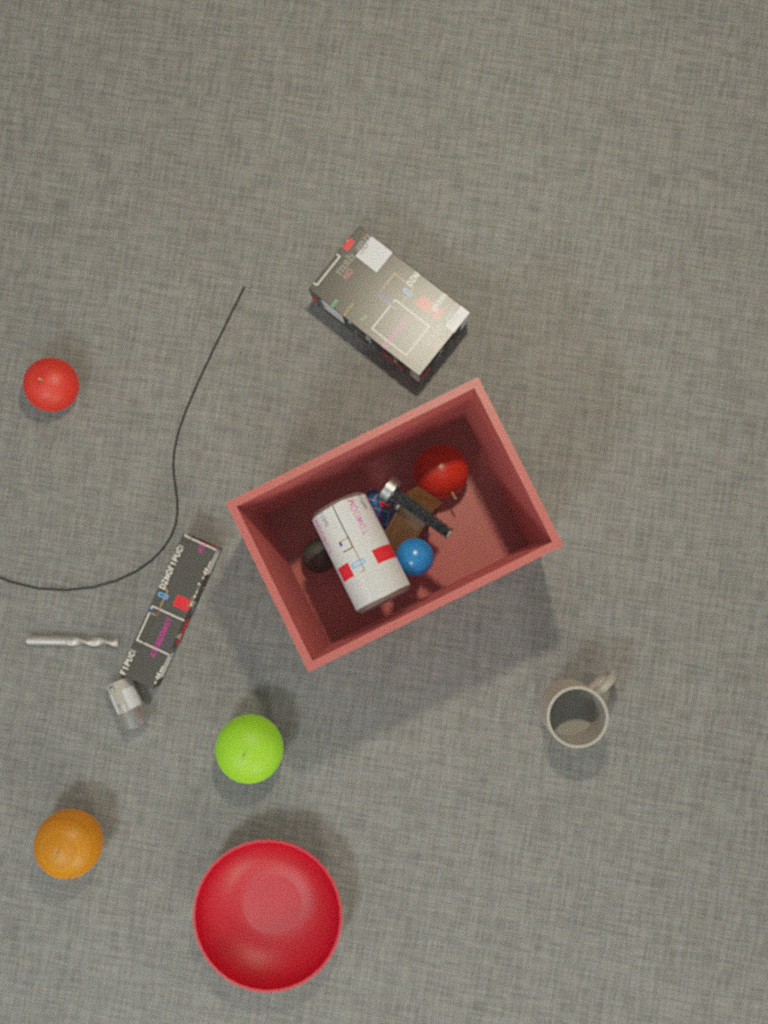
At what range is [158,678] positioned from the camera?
129.1cm

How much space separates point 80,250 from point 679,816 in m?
1.048

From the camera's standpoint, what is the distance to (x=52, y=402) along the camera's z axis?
1294mm

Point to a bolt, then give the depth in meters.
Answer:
(412,506), 1.171 meters

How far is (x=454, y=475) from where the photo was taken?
1261 mm

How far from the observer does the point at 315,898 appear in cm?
130.1

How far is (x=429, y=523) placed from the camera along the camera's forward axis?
3.846 feet

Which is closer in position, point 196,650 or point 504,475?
point 504,475

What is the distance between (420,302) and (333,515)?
30.8 centimetres

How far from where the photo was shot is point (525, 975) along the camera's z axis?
4.253ft

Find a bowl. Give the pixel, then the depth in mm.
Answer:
(267, 915), 1305 mm

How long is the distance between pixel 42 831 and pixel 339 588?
0.462 m

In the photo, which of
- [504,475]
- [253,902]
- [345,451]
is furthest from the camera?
[253,902]

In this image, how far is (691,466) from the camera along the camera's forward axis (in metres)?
1.319

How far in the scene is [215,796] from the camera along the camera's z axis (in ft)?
4.322

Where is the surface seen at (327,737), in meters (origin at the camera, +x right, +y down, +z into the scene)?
(-0.071, 0.284, 1.317)

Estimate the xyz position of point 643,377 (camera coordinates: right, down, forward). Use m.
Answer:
(0.329, -0.171, 1.326)

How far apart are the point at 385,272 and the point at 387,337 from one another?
0.263ft

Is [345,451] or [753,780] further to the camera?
[753,780]
